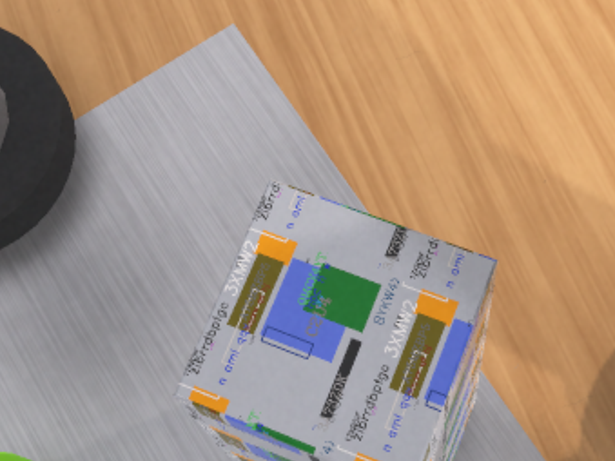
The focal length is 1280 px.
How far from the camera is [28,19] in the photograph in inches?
25.63

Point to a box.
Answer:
[343, 363]

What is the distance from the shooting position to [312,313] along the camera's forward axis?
37.2 centimetres

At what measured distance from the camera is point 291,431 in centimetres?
36.2

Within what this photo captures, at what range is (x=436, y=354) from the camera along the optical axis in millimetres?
365

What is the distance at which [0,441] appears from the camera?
22.78 inches

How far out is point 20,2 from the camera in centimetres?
65.5

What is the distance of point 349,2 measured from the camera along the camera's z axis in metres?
0.637
